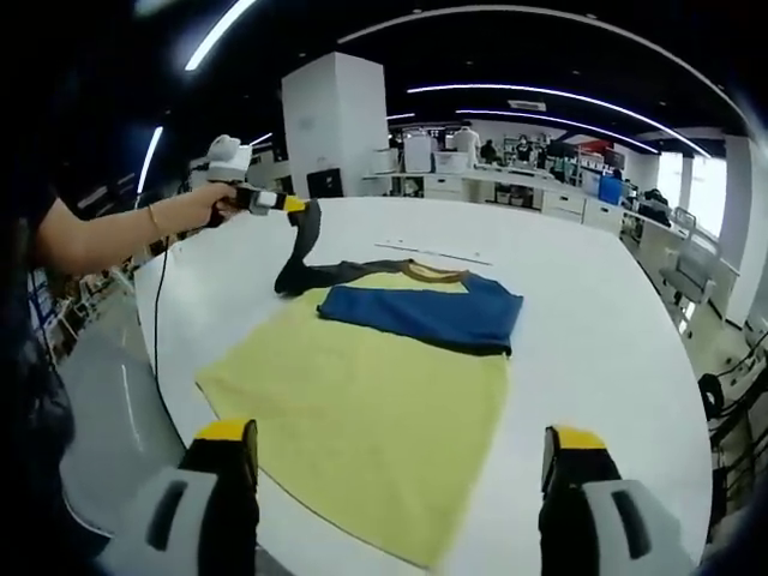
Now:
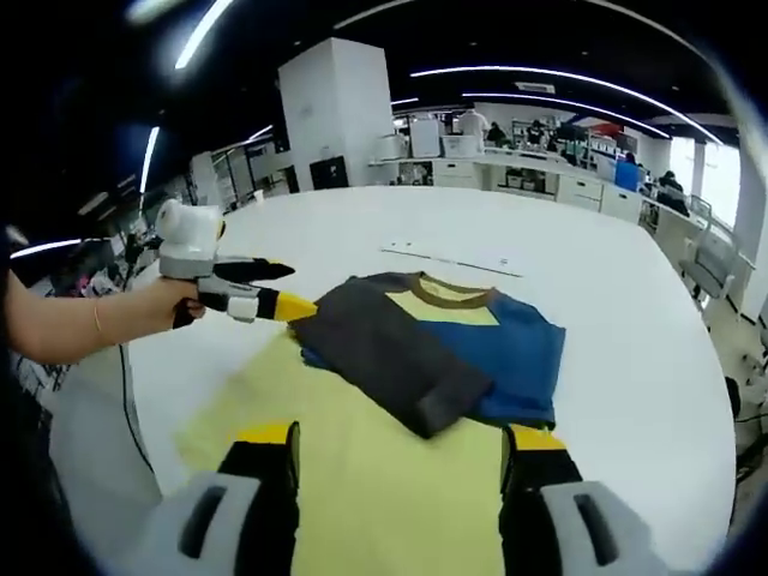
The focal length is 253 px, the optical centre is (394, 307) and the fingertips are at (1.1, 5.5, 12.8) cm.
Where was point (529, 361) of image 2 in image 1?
[491, 314]
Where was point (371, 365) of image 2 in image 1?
[370, 316]
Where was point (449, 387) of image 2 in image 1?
[429, 327]
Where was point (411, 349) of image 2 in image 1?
[399, 306]
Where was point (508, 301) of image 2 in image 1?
[477, 279]
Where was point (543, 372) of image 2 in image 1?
[502, 320]
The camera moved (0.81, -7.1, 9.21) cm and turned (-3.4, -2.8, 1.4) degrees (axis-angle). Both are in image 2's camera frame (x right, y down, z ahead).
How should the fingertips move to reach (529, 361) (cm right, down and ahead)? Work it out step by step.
In image 1: (491, 314)
Lens distortion: too large to triangulate
Estimated depth ≈ 24.1 cm
Right of the camera ≈ 14.5 cm
Down from the camera ≈ 5.9 cm
From the fingertips = (right, down, depth) - fingertips = (14.5, 5.9, 24.1) - (1.1, 5.5, 12.8) = (13.4, 0.4, 11.3) cm
Between the fingers? no
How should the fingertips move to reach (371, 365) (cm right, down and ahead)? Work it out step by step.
In image 1: (370, 316)
Lens distortion: small
Corrected for the turn = (370, 316) rotated by (3.4, 2.8, -1.4) degrees = (382, 301)
Disparity in y = 301 - 365 = -64 px
Pixels from centre = 301 - 307 = -6 px
Depth = (focal length * move down - pixels from centre * move ahead) / disparity = (253 * (-7.1) - (-6) * 9.21) / (-64) = (-1796.3 - (-55.26)) / (-64) = -1741.04 / (-64) = 27.2 cm
Right of the camera ≈ -2.6 cm
Down from the camera ≈ 6.4 cm
From the fingertips = (right, down, depth) - fingertips = (-2.6, 6.4, 27.2) - (1.1, 5.5, 12.8) = (-3.7, 0.9, 14.4) cm
Between the fingers? no
